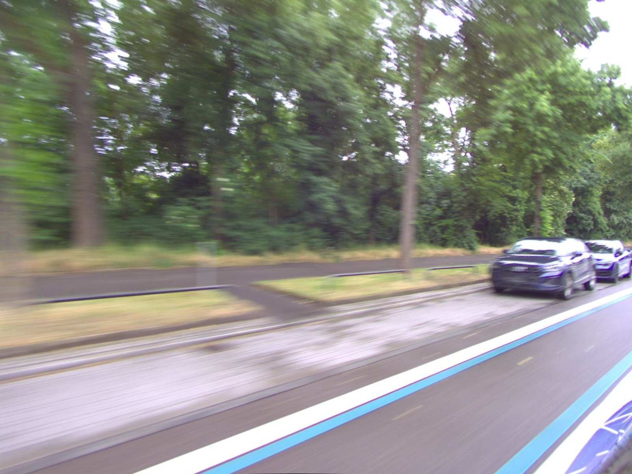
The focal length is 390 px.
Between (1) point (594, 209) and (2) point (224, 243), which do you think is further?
(1) point (594, 209)

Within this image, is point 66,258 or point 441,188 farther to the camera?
point 441,188

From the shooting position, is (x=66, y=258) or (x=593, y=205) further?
(x=593, y=205)

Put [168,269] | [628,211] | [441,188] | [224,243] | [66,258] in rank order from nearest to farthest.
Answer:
[66,258] → [168,269] → [224,243] → [441,188] → [628,211]

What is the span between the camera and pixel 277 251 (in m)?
14.7

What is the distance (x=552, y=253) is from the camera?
33.9 feet

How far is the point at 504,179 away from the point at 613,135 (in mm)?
15591

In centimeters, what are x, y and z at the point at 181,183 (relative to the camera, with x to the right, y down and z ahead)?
(-588, -226, 1688)

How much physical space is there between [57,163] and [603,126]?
23.2 metres

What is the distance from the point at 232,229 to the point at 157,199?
9647mm

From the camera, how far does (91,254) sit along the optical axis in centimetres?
1058

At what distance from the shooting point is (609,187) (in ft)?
166

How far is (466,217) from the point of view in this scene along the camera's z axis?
25877 mm

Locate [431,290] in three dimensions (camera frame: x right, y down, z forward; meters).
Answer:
(2.95, 1.31, 10.18)

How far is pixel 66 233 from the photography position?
46.5 ft

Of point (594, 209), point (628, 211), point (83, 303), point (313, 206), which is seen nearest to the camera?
point (83, 303)

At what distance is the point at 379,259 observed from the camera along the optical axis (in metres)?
17.1

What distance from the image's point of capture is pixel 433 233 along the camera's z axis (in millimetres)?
24555

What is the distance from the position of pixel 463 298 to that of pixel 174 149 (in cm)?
1513

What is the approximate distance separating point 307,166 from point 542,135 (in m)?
9.88

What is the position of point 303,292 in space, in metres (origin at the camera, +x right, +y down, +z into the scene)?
(-0.28, 1.15, 8.39)

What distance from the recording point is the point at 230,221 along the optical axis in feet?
44.0

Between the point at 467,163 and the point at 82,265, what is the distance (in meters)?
21.8
